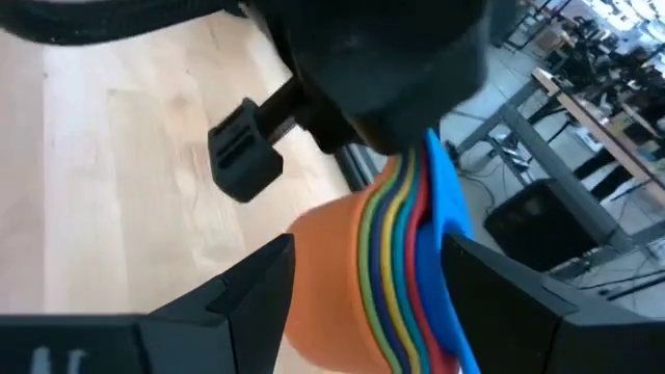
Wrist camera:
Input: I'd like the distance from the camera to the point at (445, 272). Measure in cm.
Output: I'd say 10.2 centimeters.
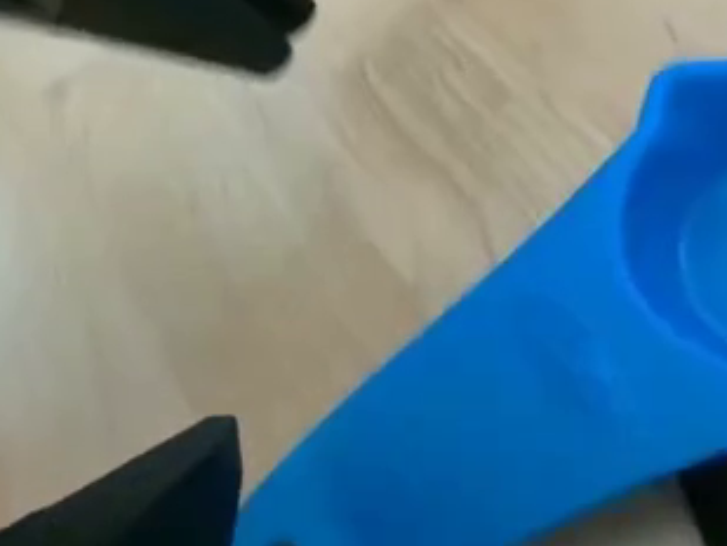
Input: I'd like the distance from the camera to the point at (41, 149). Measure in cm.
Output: I'd say 19.6 centimeters.
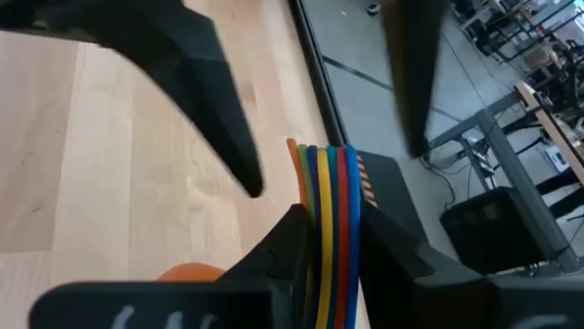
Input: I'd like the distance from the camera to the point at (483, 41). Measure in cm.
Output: I'd say 441.2 centimeters.
